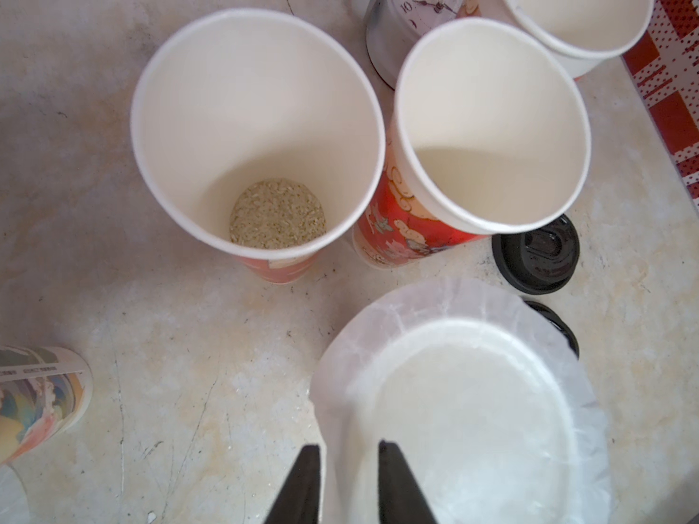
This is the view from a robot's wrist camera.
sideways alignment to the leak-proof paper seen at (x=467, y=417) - 4.2 centimetres to the right
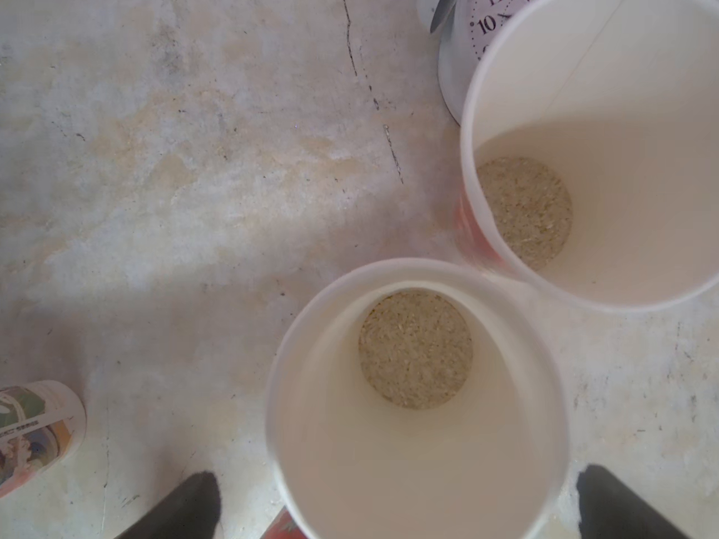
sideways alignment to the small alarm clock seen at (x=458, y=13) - 3.6 centimetres to the right
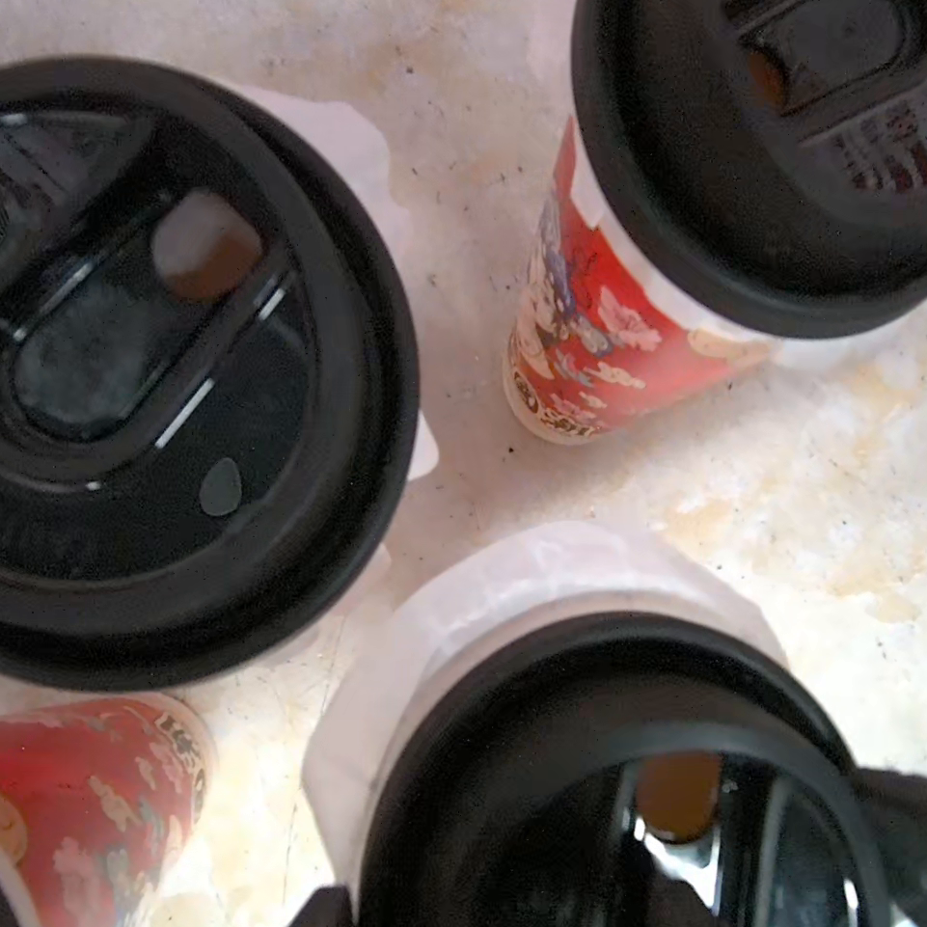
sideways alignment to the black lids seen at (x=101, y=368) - 5.4 centimetres to the left
